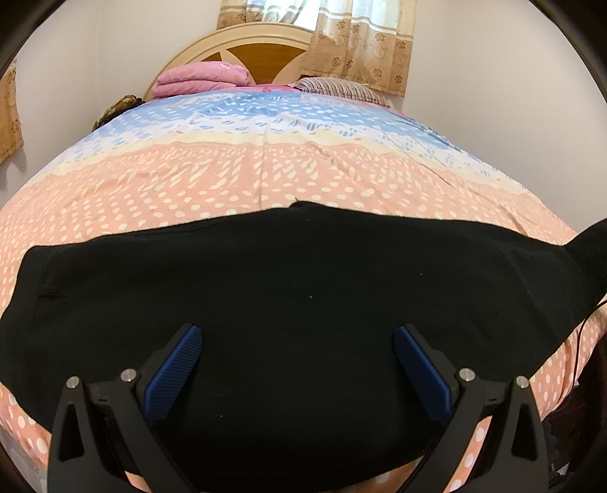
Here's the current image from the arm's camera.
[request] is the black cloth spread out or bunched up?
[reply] spread out mostly flat
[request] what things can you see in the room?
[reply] a bed with a headboard, black cloth, a patterned bedsheet, a striped pillow, pink folded bedding, curtains and gripper fingers
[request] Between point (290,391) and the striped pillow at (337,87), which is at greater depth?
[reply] striped pillow at (337,87)
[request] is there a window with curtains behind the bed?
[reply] yes, there's a window with curtains behind the headboard.
